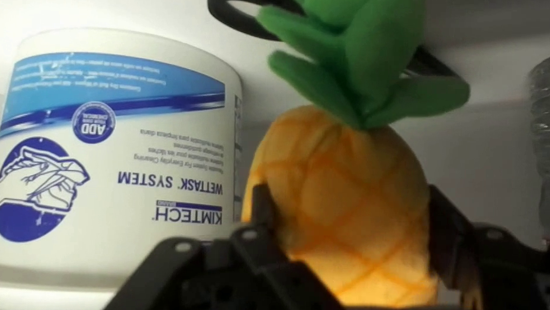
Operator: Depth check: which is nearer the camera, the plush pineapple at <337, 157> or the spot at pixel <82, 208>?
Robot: the plush pineapple at <337, 157>
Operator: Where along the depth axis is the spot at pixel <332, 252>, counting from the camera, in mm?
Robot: 145mm
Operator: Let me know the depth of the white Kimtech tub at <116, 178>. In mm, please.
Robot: 229mm
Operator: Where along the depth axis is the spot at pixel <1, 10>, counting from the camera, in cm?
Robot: 23.2cm
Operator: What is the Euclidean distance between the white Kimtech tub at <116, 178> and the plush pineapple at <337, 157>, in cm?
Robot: 13.2cm
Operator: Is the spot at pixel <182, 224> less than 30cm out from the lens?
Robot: yes
